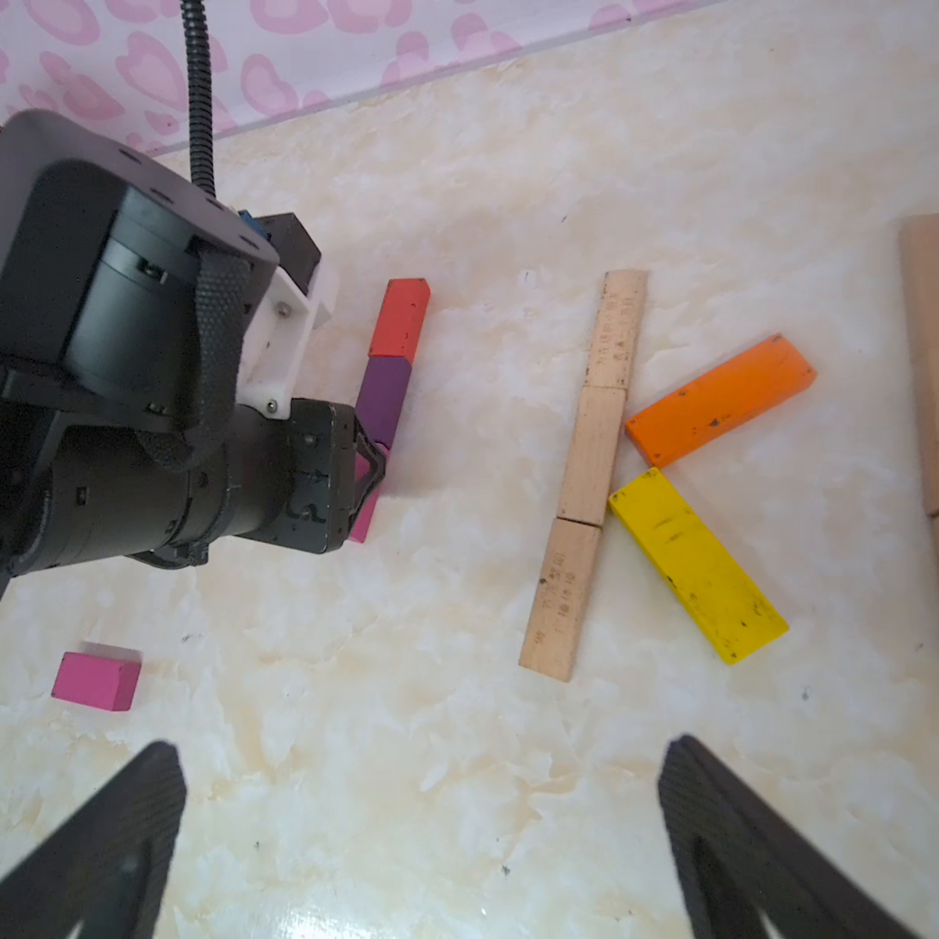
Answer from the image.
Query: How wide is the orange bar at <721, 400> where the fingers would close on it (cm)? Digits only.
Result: 3.1
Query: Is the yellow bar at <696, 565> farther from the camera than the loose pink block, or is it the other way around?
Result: loose pink block
